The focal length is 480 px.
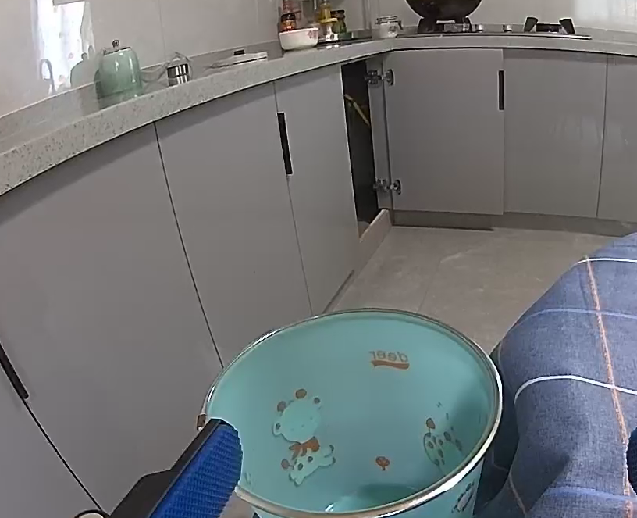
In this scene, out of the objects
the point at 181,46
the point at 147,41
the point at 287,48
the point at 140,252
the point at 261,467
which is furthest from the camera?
the point at 287,48

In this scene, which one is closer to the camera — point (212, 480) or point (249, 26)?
point (212, 480)

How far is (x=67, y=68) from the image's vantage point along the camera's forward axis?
1.108 meters

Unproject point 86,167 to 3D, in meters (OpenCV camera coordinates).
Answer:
(-0.335, -0.129, 0.620)

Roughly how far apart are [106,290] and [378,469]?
0.462 m

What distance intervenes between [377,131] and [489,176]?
47.7cm

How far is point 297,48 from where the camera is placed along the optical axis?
164.5cm

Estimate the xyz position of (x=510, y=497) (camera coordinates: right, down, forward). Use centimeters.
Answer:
(11.1, 14.6, 25.1)

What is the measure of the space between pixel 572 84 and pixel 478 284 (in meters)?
0.810

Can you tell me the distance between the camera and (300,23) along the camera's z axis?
2.071 meters

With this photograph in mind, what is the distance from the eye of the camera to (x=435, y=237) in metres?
1.888

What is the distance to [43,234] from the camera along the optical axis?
561 millimetres

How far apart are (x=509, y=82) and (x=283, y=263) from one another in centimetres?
108.0

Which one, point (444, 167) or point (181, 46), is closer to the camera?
point (181, 46)

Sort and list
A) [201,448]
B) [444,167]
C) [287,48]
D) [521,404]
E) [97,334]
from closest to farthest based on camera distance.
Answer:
[201,448]
[521,404]
[97,334]
[287,48]
[444,167]

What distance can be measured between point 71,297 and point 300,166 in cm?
71.5

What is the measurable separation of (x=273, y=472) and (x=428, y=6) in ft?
5.976

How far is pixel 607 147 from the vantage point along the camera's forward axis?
1517mm

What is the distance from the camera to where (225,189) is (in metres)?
0.935

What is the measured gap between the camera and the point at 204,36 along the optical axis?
1.605 m

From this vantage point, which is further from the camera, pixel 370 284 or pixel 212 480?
pixel 370 284

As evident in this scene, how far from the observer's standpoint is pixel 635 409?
23.9cm

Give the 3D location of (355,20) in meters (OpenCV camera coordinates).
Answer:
(0.130, -1.189, 2.207)
